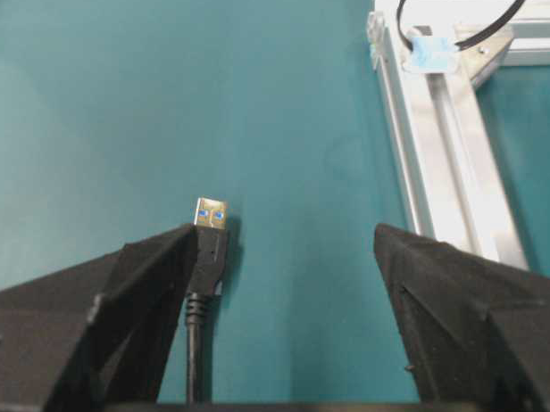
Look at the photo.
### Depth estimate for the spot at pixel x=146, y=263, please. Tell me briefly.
It's roughly 11.7 centimeters from the lens.

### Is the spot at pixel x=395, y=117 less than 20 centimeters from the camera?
Nope.

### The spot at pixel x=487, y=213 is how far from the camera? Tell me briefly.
Somewhere near 20.8 centimeters.

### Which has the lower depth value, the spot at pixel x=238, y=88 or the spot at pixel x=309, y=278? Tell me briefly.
Should be the spot at pixel x=309, y=278.

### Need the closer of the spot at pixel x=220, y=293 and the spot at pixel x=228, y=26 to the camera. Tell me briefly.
The spot at pixel x=220, y=293, it seems.

